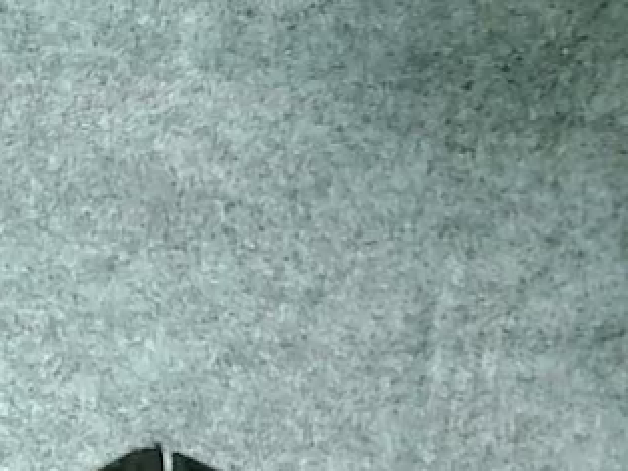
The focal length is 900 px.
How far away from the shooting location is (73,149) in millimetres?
217

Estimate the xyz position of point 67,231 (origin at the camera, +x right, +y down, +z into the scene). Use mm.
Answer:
(-61, -1, 220)

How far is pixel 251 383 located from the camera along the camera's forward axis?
0.23 meters

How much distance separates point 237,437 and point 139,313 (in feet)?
0.13

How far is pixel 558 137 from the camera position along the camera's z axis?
218 mm

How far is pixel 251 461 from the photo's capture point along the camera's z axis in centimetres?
22.9

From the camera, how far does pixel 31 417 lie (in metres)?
0.23

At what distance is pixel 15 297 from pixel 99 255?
2.5cm

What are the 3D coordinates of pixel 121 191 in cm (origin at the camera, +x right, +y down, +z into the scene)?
(-4.7, -1.1, 21.9)

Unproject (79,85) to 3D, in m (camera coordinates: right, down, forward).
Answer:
(-0.056, -0.036, 0.215)

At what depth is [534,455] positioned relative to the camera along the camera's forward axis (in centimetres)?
22.9

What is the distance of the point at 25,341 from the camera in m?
0.22

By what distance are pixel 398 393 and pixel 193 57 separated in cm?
9.6

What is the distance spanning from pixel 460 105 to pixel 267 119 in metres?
0.04

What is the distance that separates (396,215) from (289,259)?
27 millimetres

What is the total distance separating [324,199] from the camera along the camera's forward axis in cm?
21.9

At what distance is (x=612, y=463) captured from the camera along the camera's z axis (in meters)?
0.23

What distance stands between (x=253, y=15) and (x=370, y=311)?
75 millimetres
